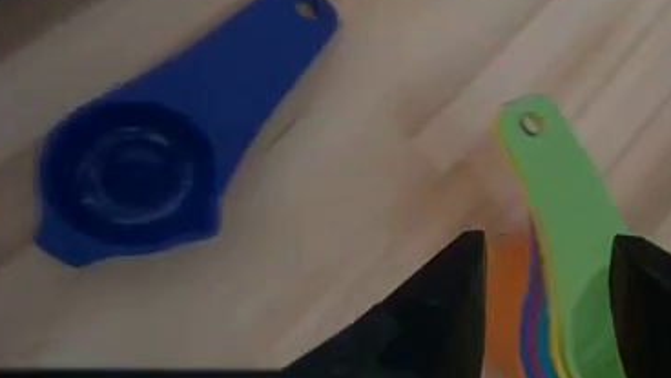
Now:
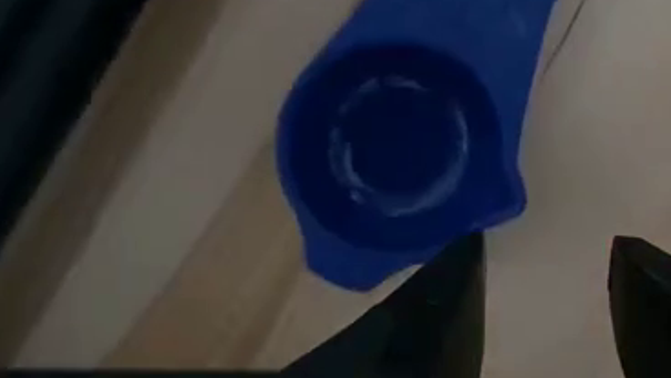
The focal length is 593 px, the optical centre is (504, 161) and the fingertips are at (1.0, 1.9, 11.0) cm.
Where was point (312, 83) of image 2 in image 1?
[85, 116]
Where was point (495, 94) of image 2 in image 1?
[220, 158]
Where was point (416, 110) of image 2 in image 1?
[159, 155]
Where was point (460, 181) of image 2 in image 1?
[175, 210]
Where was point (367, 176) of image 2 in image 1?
[108, 190]
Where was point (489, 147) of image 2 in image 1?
[203, 190]
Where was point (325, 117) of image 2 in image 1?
[86, 142]
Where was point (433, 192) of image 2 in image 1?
[153, 212]
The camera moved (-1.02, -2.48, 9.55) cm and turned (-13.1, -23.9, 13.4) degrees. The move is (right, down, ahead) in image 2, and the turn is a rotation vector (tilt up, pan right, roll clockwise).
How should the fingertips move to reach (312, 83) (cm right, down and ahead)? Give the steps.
In image 1: (85, 116)
Lens distortion: too large to triangulate
Estimated depth ≈ 13.5 cm
Right of the camera = (x − centre x) × depth / focal length = (312 − 504) × 13.5 / 593 = -4.4 cm
Down from the camera = (y − centre y) × depth / focal length = (83 − 161) × 13.5 / 593 = -1.8 cm
From the fingertips = (right, down, depth) − fingertips = (-4.4, -1.8, 13.5) − (1.0, 1.9, 11.0) = (-5.4, -3.7, 2.5) cm
If I closed now, would that point be between the fingertips? no
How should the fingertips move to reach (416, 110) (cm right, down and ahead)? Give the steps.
In image 1: (159, 155)
Lens distortion: small
With the camera's turn undone = (159, 155) rotated by (13.1, 23.9, -13.4) degrees = (427, 71)
Parallax in y = 71 − 110 = -39 px
Pixels from centre = 71 − 161 = -90 px
Depth = (focal length × move down − pixels from centre × move ahead) / parallax = (593 × (-2.48) − (-90) × 9.55) / (-39) = (-1470.64 − (-859.5)) / (-39) = -611.14 / (-39) = 15.7 cm
Right of the camera = (x − centre x) × depth / focal length = (416 − 504) × 15.7 / 593 = -2.3 cm
Down from the camera = (y − centre y) × depth / focal length = (110 − 161) × 15.7 / 593 = -1.4 cm
From the fingertips = (right, down, depth) − fingertips = (-2.3, -1.4, 15.7) − (1.0, 1.9, 11.0) = (-3.3, -3.3, 4.7) cm
If I closed now, would that point be between the fingertips? no
